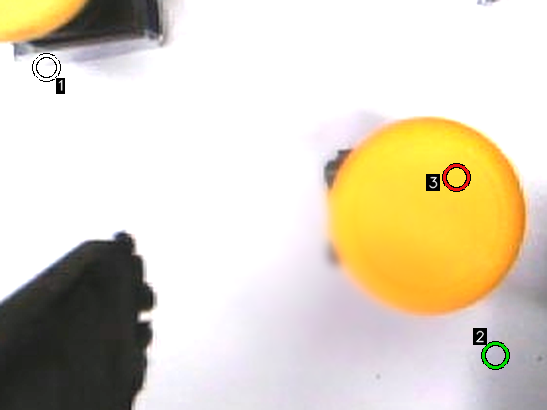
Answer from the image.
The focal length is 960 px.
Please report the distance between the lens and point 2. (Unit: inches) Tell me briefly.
10.2 inches from the camera.

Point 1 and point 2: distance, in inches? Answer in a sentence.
It comes to 5.6 inches.

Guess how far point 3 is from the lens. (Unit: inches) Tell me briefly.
7.3 inches, roughly.

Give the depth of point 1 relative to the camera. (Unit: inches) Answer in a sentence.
That's 10.6 inches.

